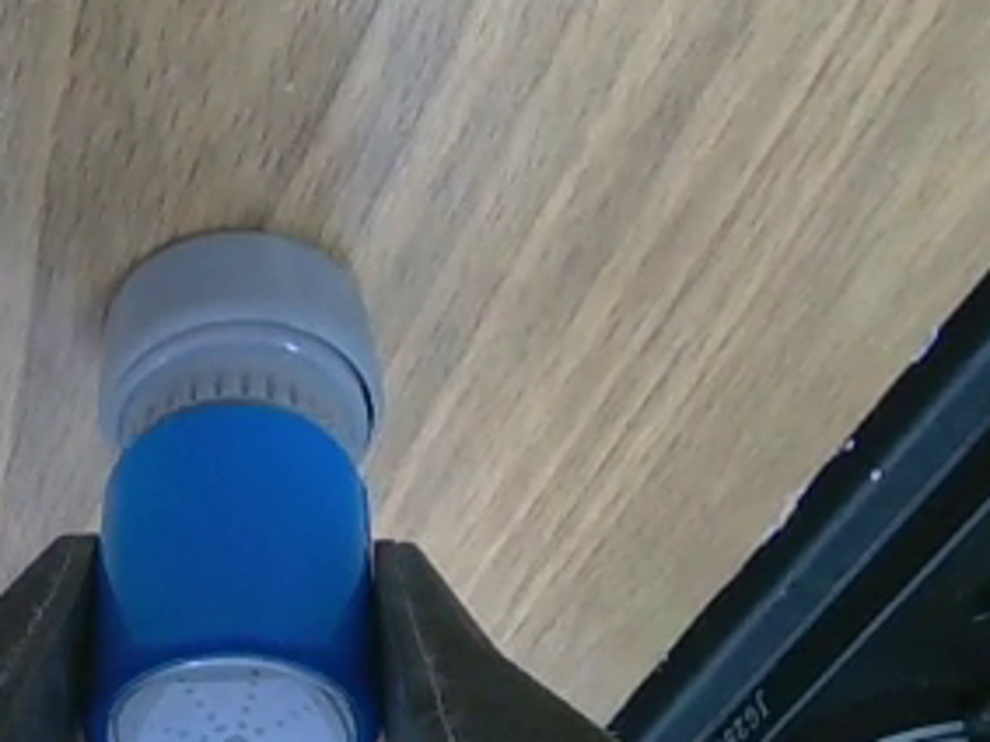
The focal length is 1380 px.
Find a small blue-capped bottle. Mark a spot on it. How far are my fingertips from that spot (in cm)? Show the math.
Where the fingertips would meet: at (240, 567), depth ≈ 14.9 cm
Small blue-capped bottle: at (232, 701), depth ≈ 12.2 cm
Ahead = object depth - fingertip depth = 12.2 - 14.9 = -2.7 cm
Right of the fingertips ≈ 0.0 cm
Down from the fingertips ≈ 0.9 cm
Straight-line distance = √(ahead² + right² + down²) = √((-2.7)² + 0.0² + 0.9²) = 2.8 cm
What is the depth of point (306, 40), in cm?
14.6
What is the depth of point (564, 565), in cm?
20.6
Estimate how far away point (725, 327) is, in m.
0.18
